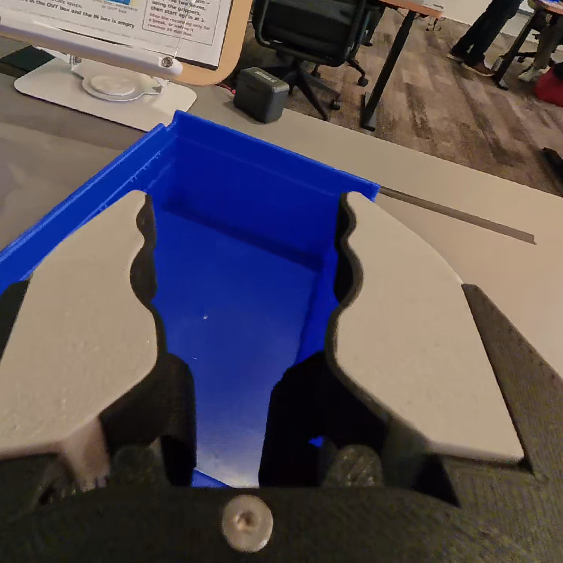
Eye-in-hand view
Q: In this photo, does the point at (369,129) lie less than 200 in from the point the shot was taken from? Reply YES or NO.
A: YES
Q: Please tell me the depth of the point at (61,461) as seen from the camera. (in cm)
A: 6.3 cm
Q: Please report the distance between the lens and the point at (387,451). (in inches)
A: 2.8 in
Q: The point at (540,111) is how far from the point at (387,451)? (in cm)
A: 443.5 cm
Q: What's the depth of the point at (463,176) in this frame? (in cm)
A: 71.4 cm
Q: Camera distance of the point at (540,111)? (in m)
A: 3.666 m
